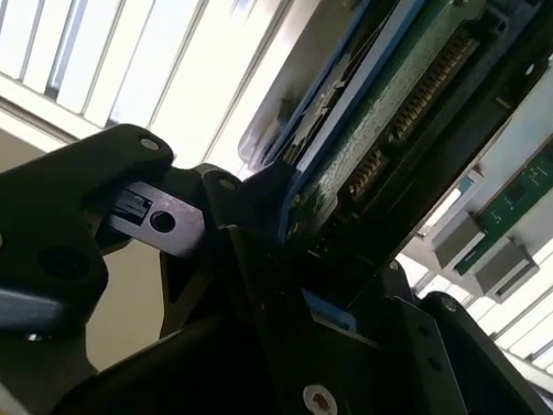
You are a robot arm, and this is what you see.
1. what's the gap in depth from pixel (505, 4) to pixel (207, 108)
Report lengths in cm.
18.4 cm.
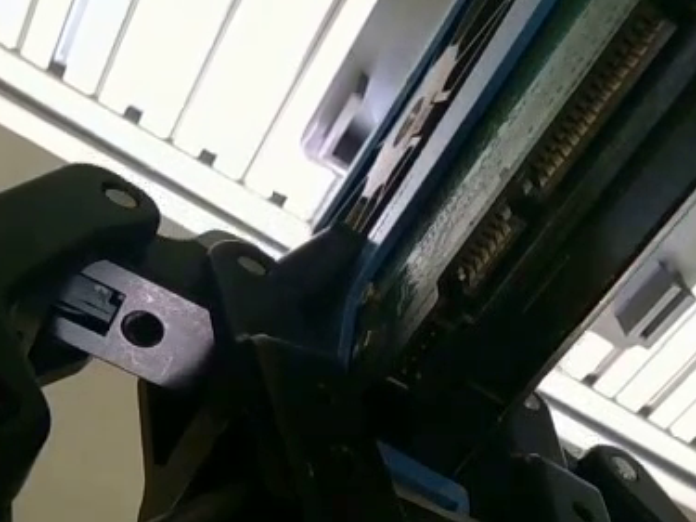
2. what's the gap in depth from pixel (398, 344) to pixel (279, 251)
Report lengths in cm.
27.6 cm.
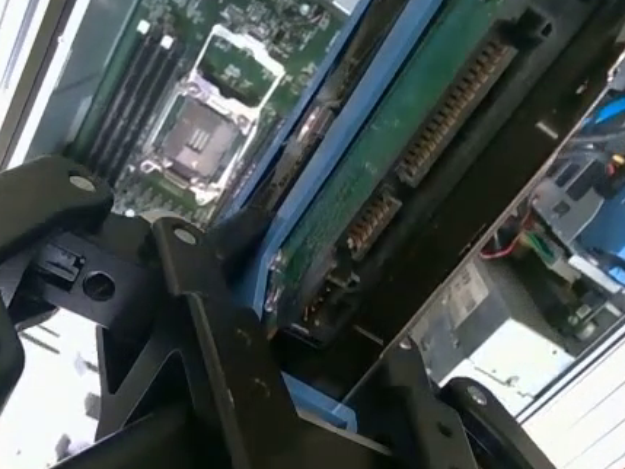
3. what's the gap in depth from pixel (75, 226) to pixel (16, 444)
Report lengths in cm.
60.2 cm.
